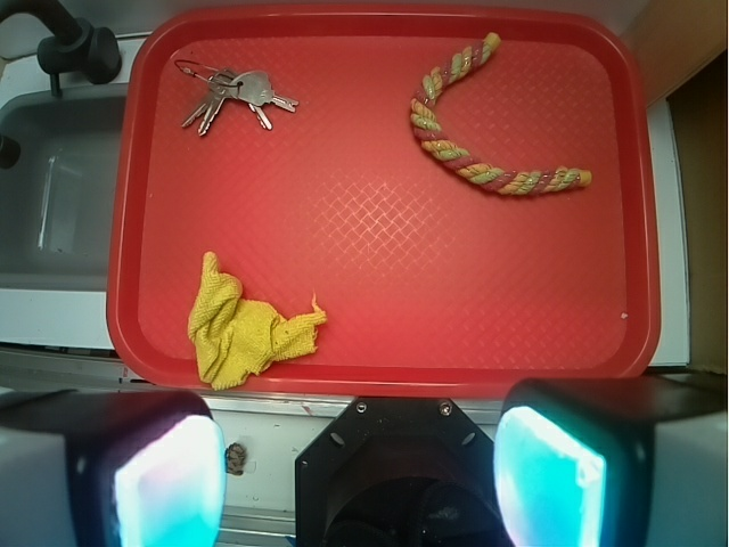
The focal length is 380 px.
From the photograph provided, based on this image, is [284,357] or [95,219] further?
[95,219]

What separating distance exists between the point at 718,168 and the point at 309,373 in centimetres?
34.9

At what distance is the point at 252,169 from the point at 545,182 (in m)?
0.226

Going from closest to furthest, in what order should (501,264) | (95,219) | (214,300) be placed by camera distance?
(214,300) → (501,264) → (95,219)

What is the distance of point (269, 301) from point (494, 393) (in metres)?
0.179

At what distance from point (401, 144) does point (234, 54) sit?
16.4 cm

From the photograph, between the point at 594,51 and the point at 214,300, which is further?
the point at 594,51

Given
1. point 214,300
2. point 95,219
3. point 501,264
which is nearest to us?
point 214,300

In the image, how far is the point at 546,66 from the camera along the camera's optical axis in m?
0.298

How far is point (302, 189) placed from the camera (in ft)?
0.971

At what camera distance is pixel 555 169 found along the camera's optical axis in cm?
28.9

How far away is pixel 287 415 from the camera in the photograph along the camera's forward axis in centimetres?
28.8

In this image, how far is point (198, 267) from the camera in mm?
294

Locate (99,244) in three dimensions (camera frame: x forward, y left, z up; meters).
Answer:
(0.371, 0.251, 0.035)

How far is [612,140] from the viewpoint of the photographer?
291 mm

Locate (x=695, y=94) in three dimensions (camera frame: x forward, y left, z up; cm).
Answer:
(26.9, -28.5, 15.1)

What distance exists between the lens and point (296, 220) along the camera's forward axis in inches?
11.56

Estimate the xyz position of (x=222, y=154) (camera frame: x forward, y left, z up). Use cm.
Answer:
(30.2, 10.1, 10.1)

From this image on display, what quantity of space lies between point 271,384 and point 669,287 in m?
0.324

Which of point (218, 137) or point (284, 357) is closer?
point (284, 357)

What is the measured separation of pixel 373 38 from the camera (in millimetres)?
306

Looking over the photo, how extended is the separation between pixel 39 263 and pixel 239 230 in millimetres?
249

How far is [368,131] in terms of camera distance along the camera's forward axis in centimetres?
29.8
